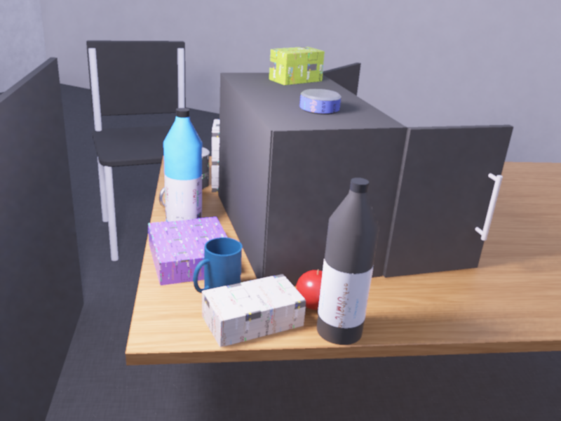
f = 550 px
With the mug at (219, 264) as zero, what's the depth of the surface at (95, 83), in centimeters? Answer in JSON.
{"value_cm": 131}
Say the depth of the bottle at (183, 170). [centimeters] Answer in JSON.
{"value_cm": 126}
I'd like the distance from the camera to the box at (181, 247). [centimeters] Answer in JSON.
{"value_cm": 119}
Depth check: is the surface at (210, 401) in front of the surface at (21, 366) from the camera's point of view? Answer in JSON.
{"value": false}
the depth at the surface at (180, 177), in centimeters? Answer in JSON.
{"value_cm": 127}
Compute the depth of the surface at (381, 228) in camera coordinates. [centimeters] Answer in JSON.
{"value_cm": 118}
